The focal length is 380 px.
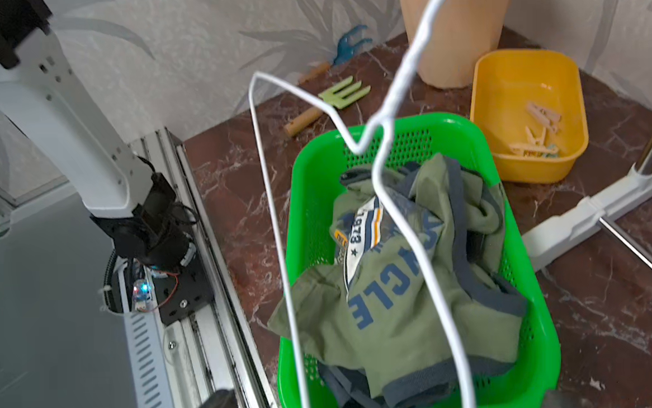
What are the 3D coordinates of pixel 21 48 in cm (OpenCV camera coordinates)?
(-24.0, -11.7, 34.3)

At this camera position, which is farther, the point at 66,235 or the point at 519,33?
the point at 519,33

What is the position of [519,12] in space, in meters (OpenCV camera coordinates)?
(0.414, -0.382, 0.737)

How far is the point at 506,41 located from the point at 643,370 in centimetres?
60.9

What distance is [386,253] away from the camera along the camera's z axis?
1.130 feet

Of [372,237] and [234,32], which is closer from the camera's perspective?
[372,237]

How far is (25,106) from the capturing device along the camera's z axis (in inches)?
14.49

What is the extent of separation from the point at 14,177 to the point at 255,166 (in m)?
0.438

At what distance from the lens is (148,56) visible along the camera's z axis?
735mm

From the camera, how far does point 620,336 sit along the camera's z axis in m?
0.388

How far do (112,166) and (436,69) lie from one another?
51.9cm

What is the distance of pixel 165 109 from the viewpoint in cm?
80.8

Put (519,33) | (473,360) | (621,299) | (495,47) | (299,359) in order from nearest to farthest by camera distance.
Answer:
(473,360) → (299,359) → (621,299) → (495,47) → (519,33)

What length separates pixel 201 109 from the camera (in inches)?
33.00

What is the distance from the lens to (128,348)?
1.818 feet

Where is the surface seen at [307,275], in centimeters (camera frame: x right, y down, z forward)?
(-1.7, 7.4, 44.0)

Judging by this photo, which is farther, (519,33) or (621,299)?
(519,33)

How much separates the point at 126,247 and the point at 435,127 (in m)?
0.435

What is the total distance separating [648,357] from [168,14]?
2.788ft

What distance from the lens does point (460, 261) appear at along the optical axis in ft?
1.190

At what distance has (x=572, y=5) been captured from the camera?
2.037ft

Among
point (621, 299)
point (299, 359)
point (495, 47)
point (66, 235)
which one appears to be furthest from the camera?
point (66, 235)

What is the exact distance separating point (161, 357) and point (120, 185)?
0.714ft
